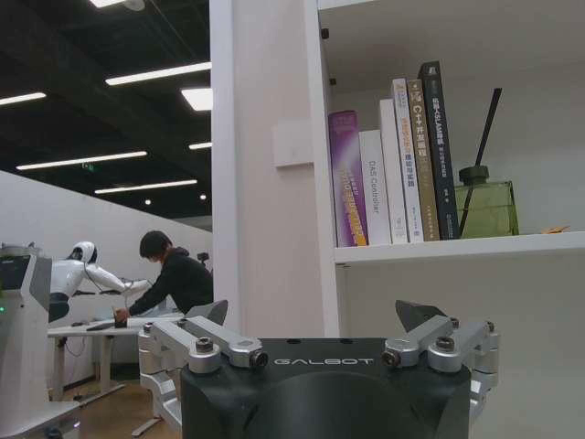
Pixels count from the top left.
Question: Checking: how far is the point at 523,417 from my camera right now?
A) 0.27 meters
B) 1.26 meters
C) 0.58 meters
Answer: C

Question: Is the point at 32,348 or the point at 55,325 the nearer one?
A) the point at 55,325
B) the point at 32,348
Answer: B

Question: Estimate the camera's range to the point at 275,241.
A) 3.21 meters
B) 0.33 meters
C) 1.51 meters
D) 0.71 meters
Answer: D

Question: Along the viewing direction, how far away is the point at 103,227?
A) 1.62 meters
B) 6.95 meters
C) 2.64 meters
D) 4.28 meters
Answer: D

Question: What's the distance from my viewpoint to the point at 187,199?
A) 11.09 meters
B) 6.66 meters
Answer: B

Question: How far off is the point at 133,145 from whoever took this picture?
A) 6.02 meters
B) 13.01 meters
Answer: A

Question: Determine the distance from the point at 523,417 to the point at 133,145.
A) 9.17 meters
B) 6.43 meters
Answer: B

